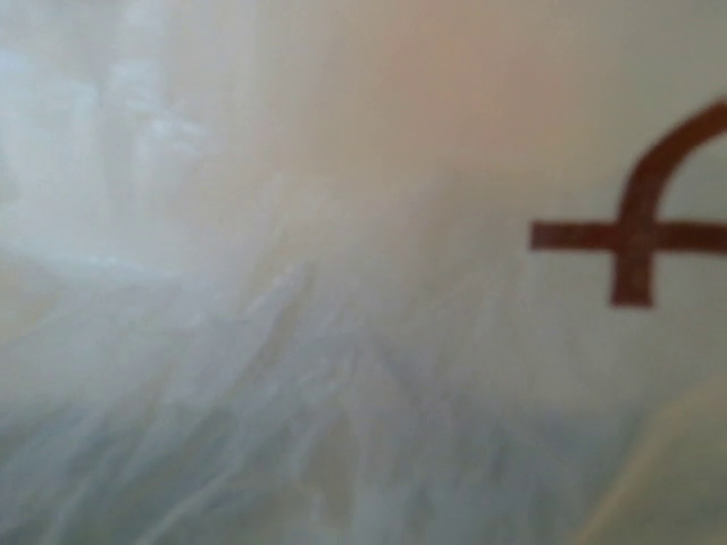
I need the actual distance from the spot at pixel column 114, row 21 to the spot at pixel column 32, row 48, not the on-screen one.
A) 0.15 m
B) 0.05 m
C) 0.08 m
Answer: B
Please tell me the depth of the spot at pixel column 114, row 21 as seen from the camera.
A) 0.32 m
B) 0.16 m
C) 0.11 m
D) 0.22 m
Answer: D
How far back from the lens is the spot at pixel column 32, row 48?
A) 0.11 m
B) 0.23 m
C) 1.00 m
D) 0.48 m
Answer: B
